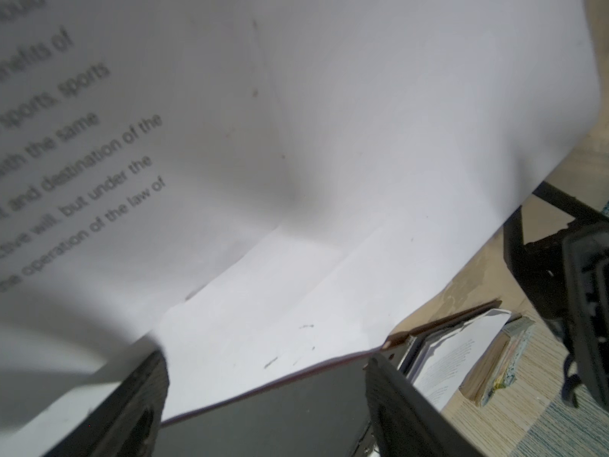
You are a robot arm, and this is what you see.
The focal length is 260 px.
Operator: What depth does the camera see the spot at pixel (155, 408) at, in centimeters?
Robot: About 8.1 centimeters from the camera.
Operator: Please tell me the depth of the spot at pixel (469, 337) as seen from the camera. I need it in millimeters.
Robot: 301 millimeters or so.
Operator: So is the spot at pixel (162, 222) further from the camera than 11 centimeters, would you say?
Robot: No
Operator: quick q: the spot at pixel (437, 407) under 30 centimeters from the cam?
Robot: No
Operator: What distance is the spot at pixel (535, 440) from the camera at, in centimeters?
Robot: Roughly 62.8 centimeters.
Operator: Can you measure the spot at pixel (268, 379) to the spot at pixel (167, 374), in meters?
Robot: Just about 0.051 meters.
